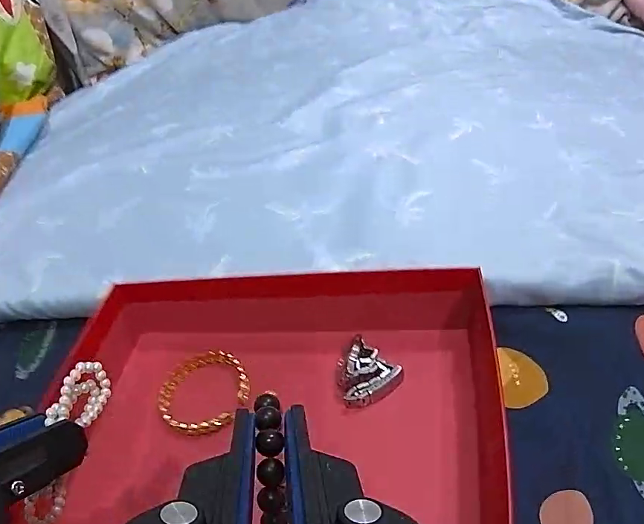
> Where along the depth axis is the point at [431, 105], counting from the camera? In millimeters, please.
It's roughly 480 millimeters from the lens.
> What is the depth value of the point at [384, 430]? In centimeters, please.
Around 23.5 centimeters.
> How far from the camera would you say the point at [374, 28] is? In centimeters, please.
Roughly 76.3 centimeters.
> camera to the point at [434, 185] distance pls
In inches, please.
Maybe 13.9 inches.
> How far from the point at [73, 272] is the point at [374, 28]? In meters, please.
I get 0.678 meters.
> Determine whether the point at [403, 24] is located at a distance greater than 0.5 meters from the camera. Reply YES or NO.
YES
